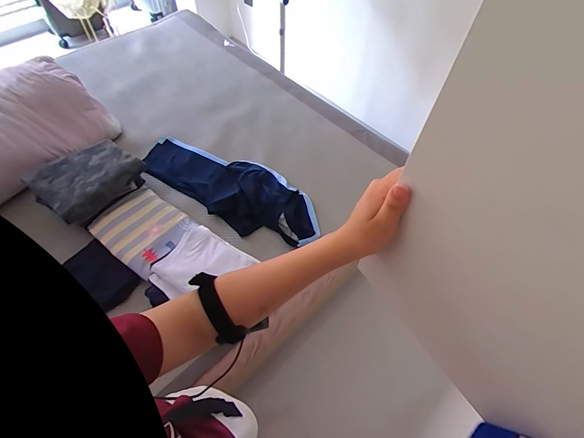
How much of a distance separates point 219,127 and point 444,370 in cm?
187.6

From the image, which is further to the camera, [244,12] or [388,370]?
[244,12]

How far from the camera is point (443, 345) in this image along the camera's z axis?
2.02m

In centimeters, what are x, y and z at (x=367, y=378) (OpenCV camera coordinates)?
(49.6, 104.5, 216.6)

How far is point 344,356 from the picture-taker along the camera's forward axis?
225.2cm

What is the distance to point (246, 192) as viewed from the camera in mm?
1219

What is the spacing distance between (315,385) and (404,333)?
2.321 ft

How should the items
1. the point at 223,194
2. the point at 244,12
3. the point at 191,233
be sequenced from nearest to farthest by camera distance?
the point at 191,233 < the point at 223,194 < the point at 244,12

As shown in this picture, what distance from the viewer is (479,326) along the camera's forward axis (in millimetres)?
1961

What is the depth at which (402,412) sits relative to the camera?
2.00 metres

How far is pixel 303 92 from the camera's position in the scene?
1.66 metres

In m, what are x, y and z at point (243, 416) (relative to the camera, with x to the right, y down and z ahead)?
(-0.095, 0.389, 0.651)

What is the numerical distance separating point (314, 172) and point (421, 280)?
107.2 cm

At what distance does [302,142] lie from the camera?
5.196 feet

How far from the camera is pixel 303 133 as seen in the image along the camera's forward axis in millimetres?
1572

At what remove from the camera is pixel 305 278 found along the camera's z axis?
1.256 ft

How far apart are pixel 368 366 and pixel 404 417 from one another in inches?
13.40

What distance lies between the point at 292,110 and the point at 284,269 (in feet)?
4.41

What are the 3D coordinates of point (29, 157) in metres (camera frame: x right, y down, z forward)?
(-0.959, -0.226, 1.210)

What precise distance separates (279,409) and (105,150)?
2.02 metres

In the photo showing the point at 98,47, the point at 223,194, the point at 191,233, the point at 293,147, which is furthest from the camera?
the point at 98,47

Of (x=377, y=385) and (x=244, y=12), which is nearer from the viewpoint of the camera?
(x=377, y=385)

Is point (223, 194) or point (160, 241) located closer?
point (160, 241)
